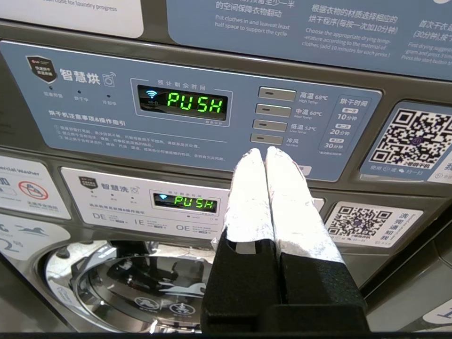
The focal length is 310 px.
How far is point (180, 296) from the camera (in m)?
0.595
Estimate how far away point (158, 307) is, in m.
0.646
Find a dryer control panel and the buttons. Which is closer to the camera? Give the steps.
Dryer control panel: at (92, 117), depth ≈ 25.6 cm
Buttons: at (276, 94), depth ≈ 22.9 cm
Comparison: 22.9 < 25.6
Answer: buttons
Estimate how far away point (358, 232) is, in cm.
37.9
